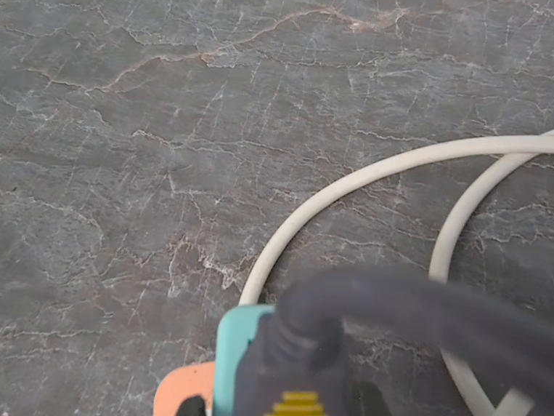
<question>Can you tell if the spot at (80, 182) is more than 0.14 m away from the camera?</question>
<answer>yes</answer>
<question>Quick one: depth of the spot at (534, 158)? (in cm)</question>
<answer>22.4</answer>
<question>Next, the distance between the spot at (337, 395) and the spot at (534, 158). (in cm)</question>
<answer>19.0</answer>
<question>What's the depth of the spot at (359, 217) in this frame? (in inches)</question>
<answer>8.9</answer>
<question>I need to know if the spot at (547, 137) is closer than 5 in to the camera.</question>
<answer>no</answer>
